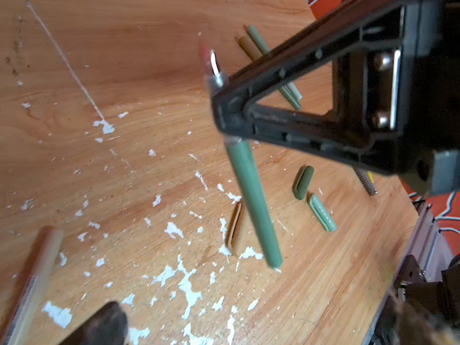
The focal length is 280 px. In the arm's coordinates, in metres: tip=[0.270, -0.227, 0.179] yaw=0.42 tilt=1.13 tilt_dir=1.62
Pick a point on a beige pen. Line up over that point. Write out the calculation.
Beige pen: pixel (13, 338)
Going straight down, the gripper lands at: (119, 327)
Offset right in the image: about -0.062 m
Offset up in the image: about -0.005 m
Image right, in the arm's axes = (cos(yaw), sin(yaw)) = (cos(0.42), sin(0.42)) = (0.913, 0.408)
Image up, in the arm's axes = (-sin(yaw), cos(yaw)) = (-0.408, 0.913)
Move = offset right * image right + offset up * image up = -0.062 * (0.913, 0.408) + (-0.005) * (-0.408, 0.913) = (-0.055, -0.030) m
Goal = tip + move = (0.270, -0.227) + (-0.055, -0.030) = (0.215, -0.257) m
Length of the move = sqrt((-0.055)^2 + (-0.030)^2) = 0.063 m
Lined up before the move (within 0.02 m)? 0.063 >= 0.02, so no
